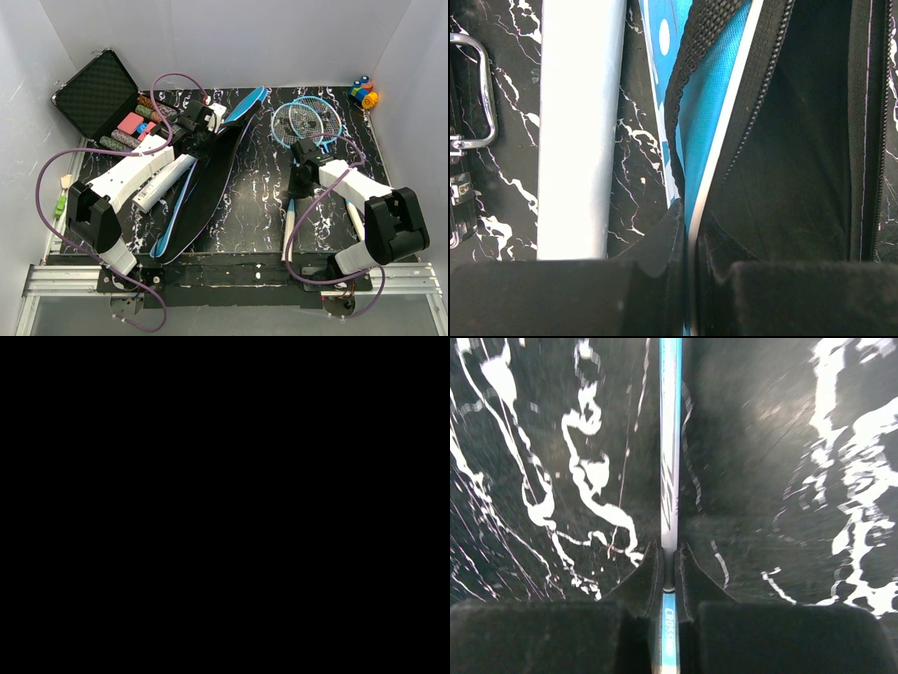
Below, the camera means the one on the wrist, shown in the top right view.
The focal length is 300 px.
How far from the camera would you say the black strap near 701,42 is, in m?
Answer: 0.093 m
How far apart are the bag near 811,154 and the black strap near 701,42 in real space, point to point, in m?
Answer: 0.229 m
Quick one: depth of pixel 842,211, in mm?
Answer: 291 mm
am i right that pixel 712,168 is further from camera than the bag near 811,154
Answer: No
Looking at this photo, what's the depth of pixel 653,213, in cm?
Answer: 32.7 cm
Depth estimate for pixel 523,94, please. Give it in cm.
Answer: 31.2 cm
